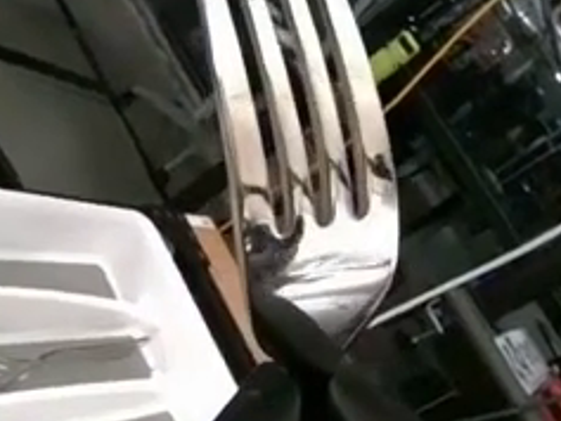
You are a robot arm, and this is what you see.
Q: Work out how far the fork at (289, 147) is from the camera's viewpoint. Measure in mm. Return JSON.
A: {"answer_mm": 109}
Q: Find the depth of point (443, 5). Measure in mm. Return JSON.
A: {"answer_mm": 3409}
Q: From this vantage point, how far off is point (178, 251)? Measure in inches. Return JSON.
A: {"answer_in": 25.2}
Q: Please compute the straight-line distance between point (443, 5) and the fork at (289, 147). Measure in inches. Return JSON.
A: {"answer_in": 136.9}
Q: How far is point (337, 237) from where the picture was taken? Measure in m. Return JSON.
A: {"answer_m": 0.110}
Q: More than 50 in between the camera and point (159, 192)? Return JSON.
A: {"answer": true}
